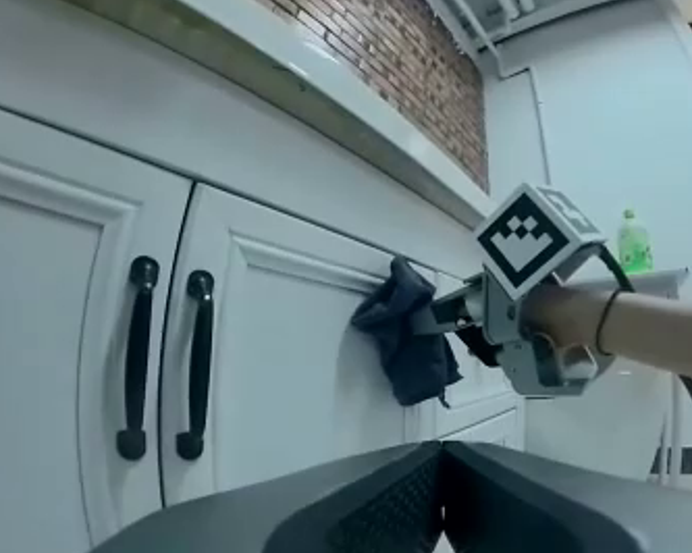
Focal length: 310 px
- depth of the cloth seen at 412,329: 31.6 cm.
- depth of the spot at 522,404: 52.5 cm.
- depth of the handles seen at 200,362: 19.2 cm.
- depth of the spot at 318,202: 29.3 cm.
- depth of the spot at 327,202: 30.0 cm.
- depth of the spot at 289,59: 23.4 cm.
